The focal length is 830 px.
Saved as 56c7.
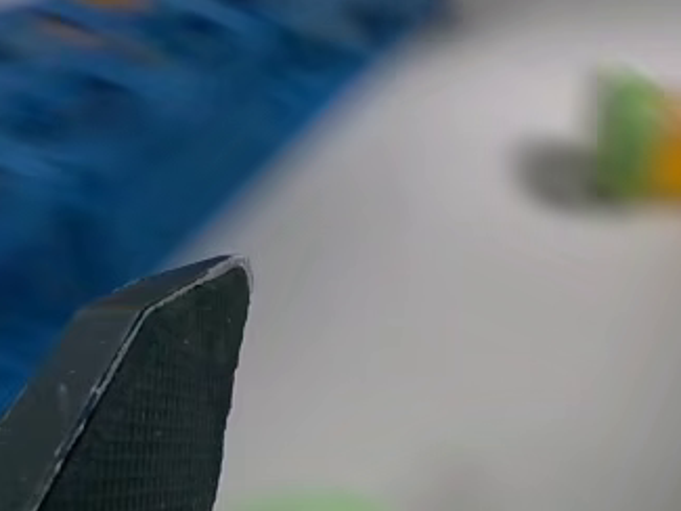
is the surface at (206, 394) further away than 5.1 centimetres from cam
yes

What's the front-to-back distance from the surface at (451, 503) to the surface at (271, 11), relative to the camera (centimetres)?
roughly 6.4 centimetres

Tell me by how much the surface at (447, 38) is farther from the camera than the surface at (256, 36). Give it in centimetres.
roughly 8.2 centimetres

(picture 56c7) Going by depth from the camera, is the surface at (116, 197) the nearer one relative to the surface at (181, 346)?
no

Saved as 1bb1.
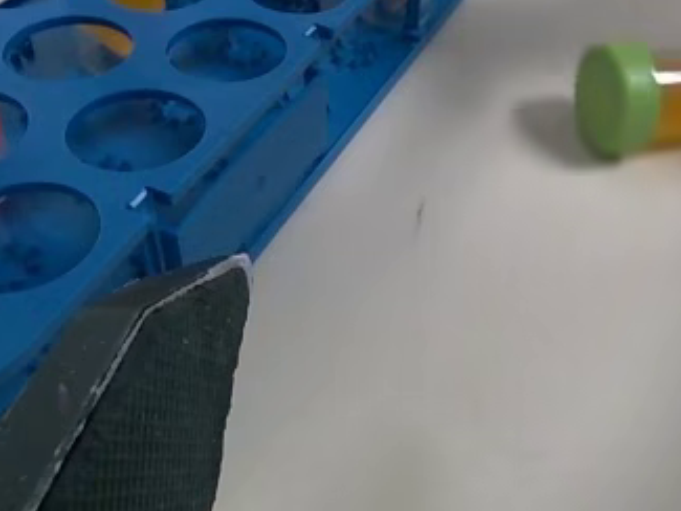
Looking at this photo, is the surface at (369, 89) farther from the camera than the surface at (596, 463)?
yes

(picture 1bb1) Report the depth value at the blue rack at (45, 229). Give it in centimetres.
roughly 17.3 centimetres

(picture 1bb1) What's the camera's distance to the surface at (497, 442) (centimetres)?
roughly 17.6 centimetres

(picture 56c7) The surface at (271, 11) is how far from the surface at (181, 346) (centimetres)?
roughly 15.5 centimetres

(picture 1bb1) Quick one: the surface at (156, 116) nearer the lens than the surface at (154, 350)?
no

